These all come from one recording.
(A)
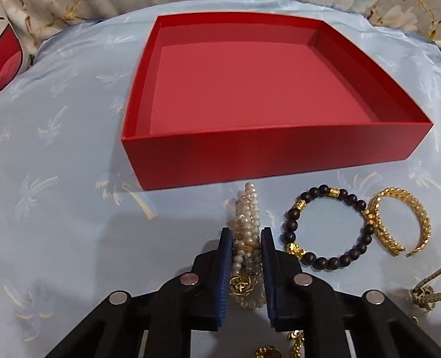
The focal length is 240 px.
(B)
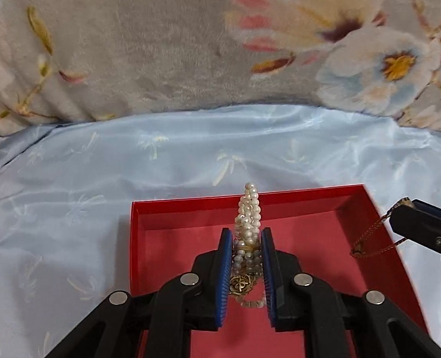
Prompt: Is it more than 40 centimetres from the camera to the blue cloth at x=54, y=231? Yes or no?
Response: No

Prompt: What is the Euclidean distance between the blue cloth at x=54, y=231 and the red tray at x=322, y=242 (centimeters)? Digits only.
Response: 29.0

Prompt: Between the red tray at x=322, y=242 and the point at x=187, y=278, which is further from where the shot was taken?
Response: red tray at x=322, y=242

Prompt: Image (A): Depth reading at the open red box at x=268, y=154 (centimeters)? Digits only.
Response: 14.1

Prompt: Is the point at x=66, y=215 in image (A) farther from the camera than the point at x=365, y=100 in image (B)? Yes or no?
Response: No

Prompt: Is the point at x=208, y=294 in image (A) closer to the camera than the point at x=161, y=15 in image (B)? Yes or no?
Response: Yes

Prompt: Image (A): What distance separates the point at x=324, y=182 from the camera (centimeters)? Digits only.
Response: 16.1

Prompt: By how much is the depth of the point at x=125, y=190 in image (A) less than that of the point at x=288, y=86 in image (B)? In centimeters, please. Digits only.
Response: 14.5

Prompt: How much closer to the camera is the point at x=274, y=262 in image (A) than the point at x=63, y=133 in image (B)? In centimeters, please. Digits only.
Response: 18.2

